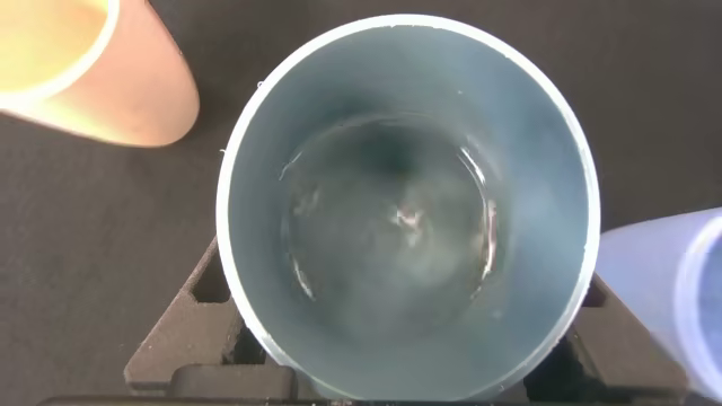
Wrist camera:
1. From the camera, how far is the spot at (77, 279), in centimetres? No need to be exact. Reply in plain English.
In camera coordinates, the spot at (77, 279) has a depth of 22 cm.
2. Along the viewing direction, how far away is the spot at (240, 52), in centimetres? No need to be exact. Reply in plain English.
The spot at (240, 52) appears at a camera distance of 24 cm.
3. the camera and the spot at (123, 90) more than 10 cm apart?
yes
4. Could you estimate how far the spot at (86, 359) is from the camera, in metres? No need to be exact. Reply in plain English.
The spot at (86, 359) lies at roughly 0.22 m from the camera.
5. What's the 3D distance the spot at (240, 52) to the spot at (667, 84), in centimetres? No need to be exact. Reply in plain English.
The spot at (240, 52) and the spot at (667, 84) are 29 cm apart.
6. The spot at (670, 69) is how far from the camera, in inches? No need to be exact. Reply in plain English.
The camera is separated from the spot at (670, 69) by 10 in.
